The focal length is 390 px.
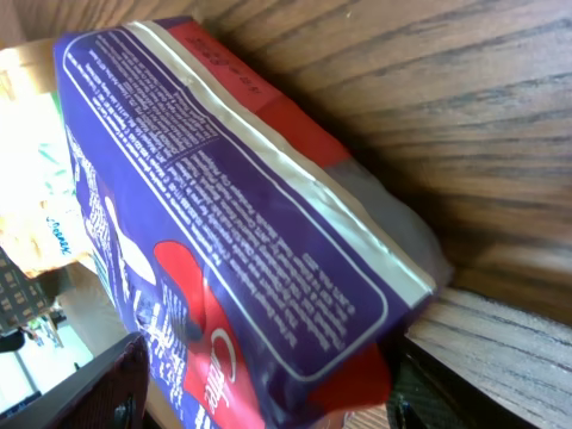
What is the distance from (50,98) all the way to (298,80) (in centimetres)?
15.1

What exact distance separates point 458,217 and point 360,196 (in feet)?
0.081

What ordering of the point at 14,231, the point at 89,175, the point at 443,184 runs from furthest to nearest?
the point at 14,231 > the point at 89,175 > the point at 443,184

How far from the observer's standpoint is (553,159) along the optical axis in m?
0.078

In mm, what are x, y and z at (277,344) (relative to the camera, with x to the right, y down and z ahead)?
(-2, 25, 75)

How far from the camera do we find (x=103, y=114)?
0.345 ft

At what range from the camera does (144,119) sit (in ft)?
0.329

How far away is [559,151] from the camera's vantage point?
7.6 cm

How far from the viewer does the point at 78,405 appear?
0.197 ft

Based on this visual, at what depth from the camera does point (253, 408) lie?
0.260 ft

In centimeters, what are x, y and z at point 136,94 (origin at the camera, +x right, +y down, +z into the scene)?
(-4.1, -3.3, 10.4)

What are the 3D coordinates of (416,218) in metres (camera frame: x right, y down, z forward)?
(0.032, 0.001, 0.098)

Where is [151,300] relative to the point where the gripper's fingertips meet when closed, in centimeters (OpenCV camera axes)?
(-3.2, -1.0, 1.1)

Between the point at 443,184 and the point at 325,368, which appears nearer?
the point at 325,368

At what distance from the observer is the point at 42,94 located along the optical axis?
194 millimetres

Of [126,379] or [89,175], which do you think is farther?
[89,175]

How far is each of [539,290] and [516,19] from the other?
57 millimetres

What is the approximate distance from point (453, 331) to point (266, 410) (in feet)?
0.195

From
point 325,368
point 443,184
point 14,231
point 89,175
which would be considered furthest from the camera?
point 14,231

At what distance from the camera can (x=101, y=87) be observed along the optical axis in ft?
0.351

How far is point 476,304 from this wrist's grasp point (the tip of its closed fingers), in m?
0.055

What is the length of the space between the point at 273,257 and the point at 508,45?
2.43 inches

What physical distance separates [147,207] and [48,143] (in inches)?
6.20

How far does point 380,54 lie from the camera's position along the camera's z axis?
0.095 m

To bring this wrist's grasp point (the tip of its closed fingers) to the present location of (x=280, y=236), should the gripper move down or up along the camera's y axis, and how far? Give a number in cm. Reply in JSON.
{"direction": "up", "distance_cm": 3.0}

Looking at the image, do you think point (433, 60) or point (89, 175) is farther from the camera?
point (89, 175)

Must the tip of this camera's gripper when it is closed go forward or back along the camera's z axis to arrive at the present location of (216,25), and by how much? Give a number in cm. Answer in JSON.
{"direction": "forward", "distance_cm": 3.9}
